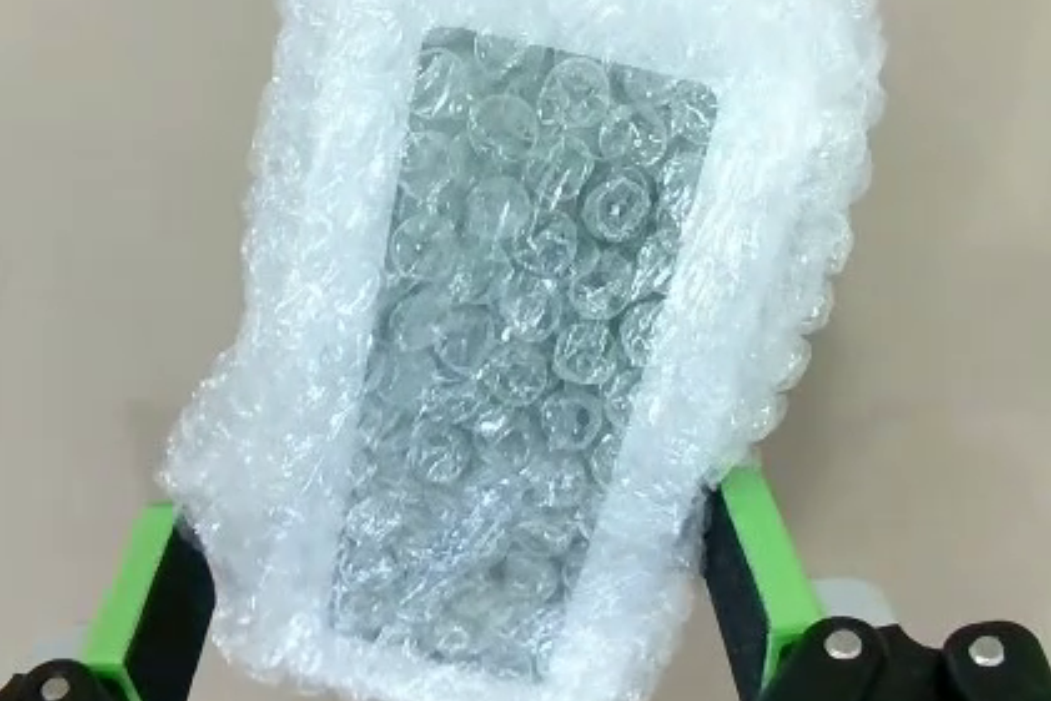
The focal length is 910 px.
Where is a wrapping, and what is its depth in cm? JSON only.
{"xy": [562, 158], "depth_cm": 12.0}
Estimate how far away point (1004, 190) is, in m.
0.176
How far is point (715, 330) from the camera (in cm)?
12.2
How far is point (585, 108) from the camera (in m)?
0.117
